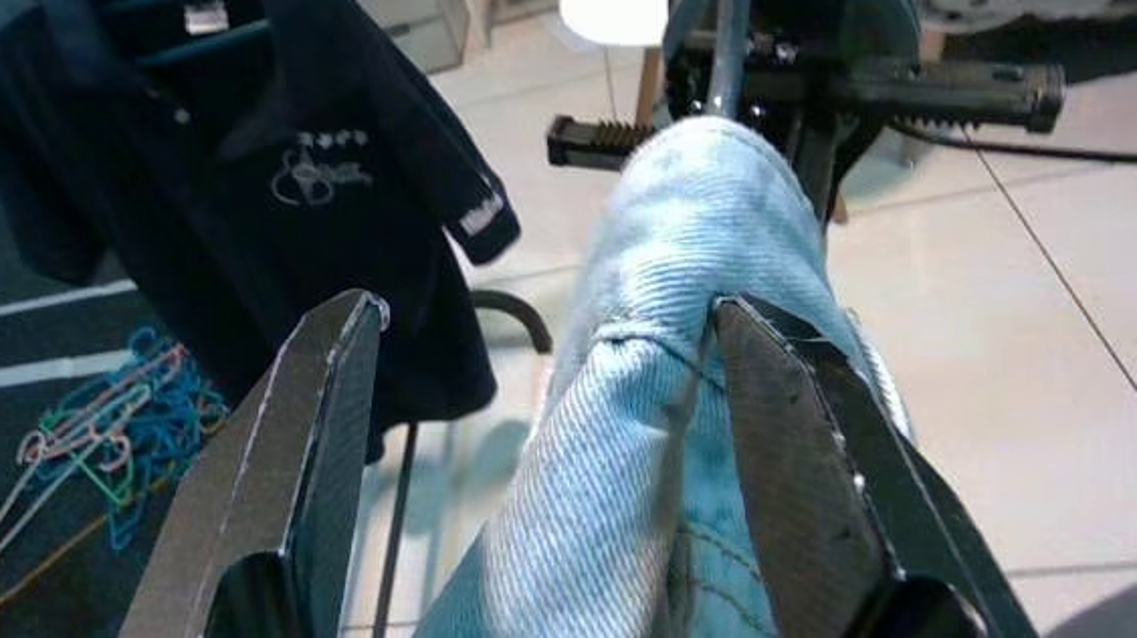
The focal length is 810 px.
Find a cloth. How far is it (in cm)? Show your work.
Position in the image: (269, 174)
Endpoints: (23, 15), (475, 323)
Span in pixels = sqrt((475 - 23)^2 + (323 - 15)^2) = 547 px
Real span ≈ 52.8 cm
Distance from the camera = focal length * real span / span in pixels = 810 * 52.8 / 547 = 78.2 cm
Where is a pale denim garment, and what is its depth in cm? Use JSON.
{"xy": [608, 578], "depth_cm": 9.3}
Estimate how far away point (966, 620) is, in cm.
6.2
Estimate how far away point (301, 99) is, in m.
0.717
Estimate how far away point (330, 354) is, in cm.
8.6
